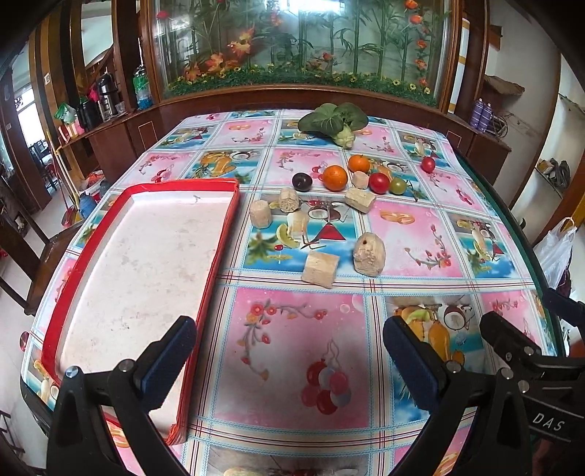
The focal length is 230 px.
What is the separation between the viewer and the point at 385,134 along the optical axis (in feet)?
1.454

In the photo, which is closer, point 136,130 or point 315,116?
point 315,116

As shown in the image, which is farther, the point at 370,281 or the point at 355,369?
the point at 370,281

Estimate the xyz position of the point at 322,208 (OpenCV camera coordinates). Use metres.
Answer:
(0.042, -0.055, 0.279)

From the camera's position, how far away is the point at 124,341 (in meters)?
0.161

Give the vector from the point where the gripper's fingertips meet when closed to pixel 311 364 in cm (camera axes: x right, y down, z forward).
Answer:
(1.8, 5.4, 3.3)

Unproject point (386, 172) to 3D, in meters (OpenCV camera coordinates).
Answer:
(0.168, -0.139, 0.347)

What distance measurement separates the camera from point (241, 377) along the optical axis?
6.10 inches

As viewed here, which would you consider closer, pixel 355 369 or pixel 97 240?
pixel 355 369

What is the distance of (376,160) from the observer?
14.76 inches

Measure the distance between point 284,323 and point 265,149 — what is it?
327 millimetres

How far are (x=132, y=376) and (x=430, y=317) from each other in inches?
9.24

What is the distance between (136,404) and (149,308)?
0.169 meters

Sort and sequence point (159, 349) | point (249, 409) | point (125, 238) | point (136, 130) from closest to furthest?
point (159, 349)
point (249, 409)
point (125, 238)
point (136, 130)

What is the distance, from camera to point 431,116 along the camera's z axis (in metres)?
0.954

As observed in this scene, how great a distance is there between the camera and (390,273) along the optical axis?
0.717ft

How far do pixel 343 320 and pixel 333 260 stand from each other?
0.180ft

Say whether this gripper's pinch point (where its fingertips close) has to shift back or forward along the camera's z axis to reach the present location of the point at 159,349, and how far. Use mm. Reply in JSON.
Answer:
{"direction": "back", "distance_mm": 57}

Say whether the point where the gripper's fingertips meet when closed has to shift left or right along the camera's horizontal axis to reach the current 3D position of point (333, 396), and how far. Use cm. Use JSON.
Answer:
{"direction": "right", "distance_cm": 3.4}

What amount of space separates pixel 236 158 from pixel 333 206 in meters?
0.205

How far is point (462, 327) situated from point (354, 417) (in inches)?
5.76

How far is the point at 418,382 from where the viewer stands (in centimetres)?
6.5

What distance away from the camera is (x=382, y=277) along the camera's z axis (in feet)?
0.708

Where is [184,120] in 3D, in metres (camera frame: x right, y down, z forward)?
(-0.305, -0.382, 0.520)

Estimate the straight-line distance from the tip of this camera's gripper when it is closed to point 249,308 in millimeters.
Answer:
74

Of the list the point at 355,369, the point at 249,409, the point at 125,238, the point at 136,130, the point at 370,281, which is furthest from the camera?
the point at 136,130

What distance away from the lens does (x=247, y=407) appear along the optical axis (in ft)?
0.456
